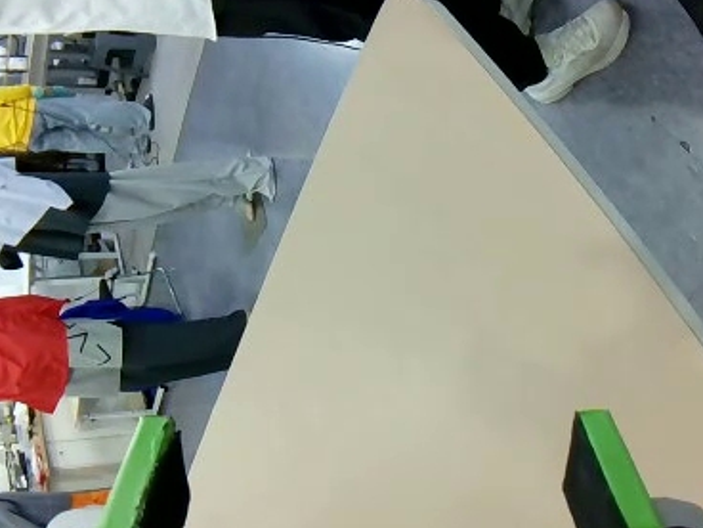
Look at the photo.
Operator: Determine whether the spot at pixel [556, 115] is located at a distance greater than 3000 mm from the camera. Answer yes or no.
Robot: no
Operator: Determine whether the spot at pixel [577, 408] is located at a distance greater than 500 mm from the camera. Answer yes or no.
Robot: no
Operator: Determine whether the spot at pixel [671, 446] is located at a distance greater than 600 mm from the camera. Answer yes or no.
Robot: no
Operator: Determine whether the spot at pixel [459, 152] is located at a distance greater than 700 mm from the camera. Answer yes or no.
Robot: no
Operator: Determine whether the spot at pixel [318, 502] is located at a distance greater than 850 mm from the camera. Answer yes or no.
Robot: no
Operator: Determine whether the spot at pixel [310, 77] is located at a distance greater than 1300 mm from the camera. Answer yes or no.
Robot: yes
